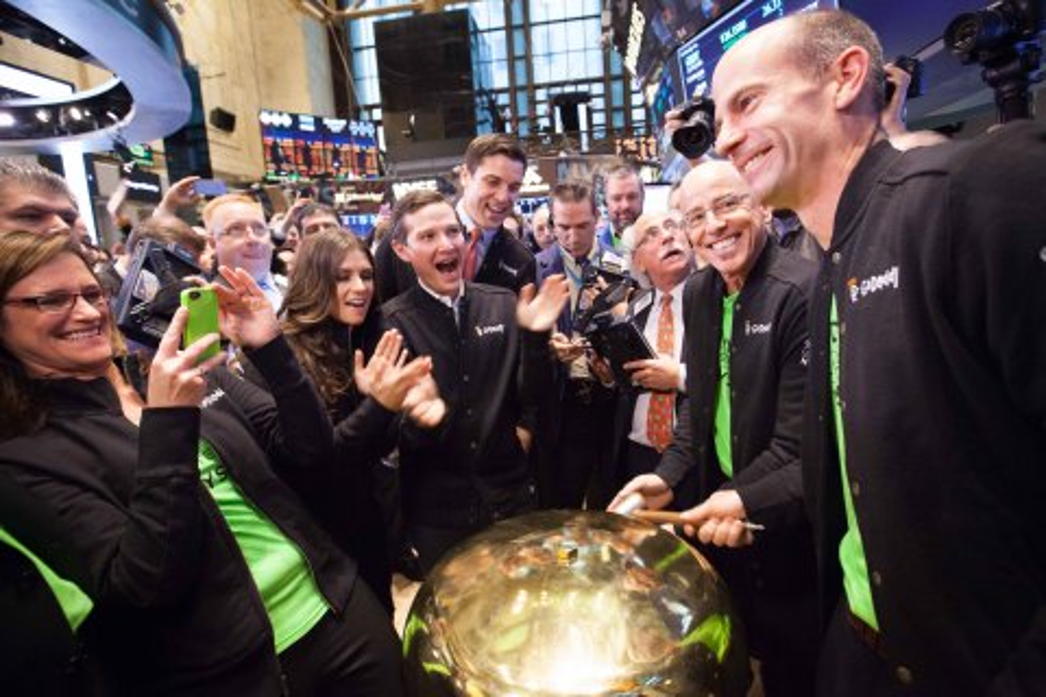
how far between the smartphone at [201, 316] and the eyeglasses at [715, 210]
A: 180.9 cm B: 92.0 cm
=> B
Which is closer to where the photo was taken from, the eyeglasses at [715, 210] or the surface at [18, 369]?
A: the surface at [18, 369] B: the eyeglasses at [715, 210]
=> A
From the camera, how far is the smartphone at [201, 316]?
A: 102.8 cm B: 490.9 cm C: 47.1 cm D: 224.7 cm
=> A
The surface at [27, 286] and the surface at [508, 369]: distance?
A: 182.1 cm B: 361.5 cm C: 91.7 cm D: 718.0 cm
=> C
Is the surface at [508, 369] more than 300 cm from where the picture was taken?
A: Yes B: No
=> B
